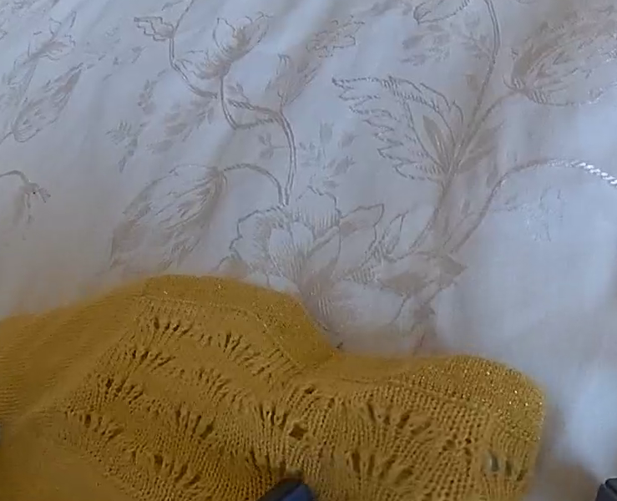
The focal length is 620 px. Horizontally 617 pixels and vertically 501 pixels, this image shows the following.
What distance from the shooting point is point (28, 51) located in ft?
1.471

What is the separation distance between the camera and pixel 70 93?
1.214 ft

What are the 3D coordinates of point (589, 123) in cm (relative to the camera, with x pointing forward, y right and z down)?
(19.6, 9.4, -4.7)

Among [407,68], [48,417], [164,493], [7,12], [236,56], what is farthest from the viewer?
[7,12]

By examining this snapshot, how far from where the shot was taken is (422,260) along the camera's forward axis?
19.2 cm

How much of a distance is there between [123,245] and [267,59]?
11.0cm

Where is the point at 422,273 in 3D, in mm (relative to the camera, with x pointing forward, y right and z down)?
(189, 35, 7)

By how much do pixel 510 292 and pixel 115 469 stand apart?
0.129m

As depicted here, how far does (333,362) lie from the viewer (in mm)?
175

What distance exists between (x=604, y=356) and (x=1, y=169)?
1.186 ft

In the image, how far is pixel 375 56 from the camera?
0.855 feet

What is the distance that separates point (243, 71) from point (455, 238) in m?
0.156

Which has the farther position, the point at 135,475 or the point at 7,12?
the point at 7,12

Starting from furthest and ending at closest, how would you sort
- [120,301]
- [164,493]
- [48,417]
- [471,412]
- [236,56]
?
[236,56] → [120,301] → [48,417] → [164,493] → [471,412]

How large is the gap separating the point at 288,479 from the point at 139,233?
0.503 feet

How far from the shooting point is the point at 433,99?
0.763 ft

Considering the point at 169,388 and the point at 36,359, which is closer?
the point at 169,388

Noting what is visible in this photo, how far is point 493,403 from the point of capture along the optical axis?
13.6 cm

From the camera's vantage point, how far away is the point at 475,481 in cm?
12.7

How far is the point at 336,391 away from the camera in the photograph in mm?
155

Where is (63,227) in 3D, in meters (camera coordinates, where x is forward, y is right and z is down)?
(0.294, -0.123, -0.015)

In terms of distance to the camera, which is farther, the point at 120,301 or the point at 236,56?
the point at 236,56

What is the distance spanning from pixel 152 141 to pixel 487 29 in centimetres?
16.2
